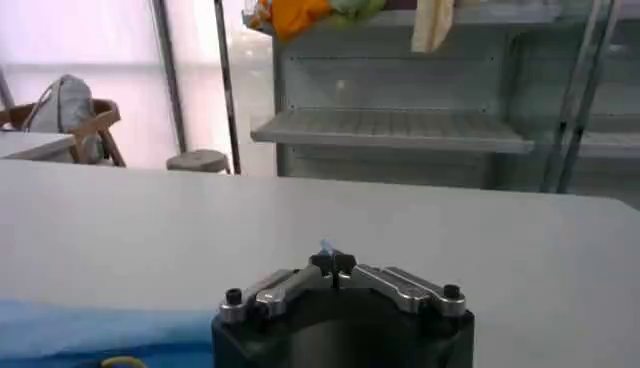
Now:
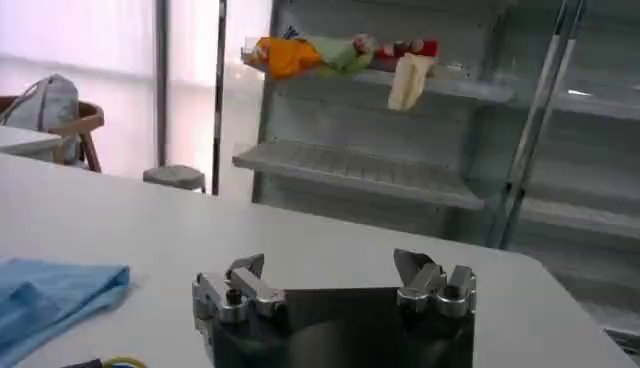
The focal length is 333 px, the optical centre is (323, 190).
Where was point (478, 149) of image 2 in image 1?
[519, 85]
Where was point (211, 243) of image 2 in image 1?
[233, 227]
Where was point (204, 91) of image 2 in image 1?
[213, 69]
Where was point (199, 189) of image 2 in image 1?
[224, 171]
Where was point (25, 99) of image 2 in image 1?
[42, 105]
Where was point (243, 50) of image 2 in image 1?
[244, 13]
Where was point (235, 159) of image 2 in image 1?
[253, 134]
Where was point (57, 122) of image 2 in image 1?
[75, 123]
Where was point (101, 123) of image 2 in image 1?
[117, 118]
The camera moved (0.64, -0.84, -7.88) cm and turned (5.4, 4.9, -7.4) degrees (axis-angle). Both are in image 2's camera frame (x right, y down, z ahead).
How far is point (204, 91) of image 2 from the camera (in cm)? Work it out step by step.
Same point in image 1: (213, 69)
Lens distortion: small
With the camera's turn undone = (213, 69) rotated by (-5.4, -4.9, 7.4) degrees = (199, 86)
Shift in x = 199 - 204 = -5 px, too small to triangulate
Estimated depth ≈ 179.9 cm
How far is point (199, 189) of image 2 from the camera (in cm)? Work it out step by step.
Same point in image 1: (224, 171)
Lens distortion: small
With the camera's turn undone = (224, 171) rotated by (-5.4, -4.9, 7.4) degrees = (194, 187)
Shift in x = 194 - 199 = -5 px, too small to triangulate
Estimated depth ≈ 177.6 cm
